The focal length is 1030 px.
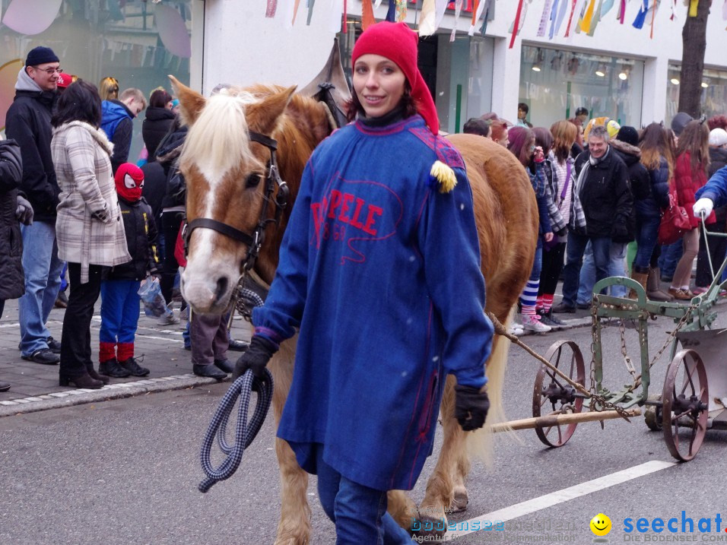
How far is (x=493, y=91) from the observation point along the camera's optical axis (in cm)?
1794

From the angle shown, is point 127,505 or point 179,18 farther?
point 179,18

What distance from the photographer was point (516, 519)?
470cm

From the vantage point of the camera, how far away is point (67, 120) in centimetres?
708

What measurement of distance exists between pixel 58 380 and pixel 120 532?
304 cm

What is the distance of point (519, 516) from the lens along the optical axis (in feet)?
15.6

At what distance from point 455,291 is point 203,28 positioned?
1141 cm

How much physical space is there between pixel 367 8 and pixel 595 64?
369 inches

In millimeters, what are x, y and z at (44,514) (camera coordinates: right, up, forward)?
(-1465, -1114, 4728)

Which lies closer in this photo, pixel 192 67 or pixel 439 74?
pixel 192 67

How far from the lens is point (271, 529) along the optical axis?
4.52 meters

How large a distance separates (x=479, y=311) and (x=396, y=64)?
78 cm

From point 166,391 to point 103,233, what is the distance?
3.92ft

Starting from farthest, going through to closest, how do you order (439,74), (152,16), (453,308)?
(439,74), (152,16), (453,308)

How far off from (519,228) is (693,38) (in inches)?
483

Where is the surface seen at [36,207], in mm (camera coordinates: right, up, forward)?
(-2452, 484, 7709)

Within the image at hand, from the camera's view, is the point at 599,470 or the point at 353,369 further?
the point at 599,470

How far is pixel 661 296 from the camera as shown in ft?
40.8

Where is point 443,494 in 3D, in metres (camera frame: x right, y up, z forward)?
(0.35, -0.98, 4.56)

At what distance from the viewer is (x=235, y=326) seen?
9.77 m

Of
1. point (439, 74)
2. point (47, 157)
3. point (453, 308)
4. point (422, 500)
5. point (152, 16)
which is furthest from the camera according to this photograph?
point (439, 74)

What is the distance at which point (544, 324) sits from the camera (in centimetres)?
1024

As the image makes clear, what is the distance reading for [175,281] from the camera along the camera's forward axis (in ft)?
32.5
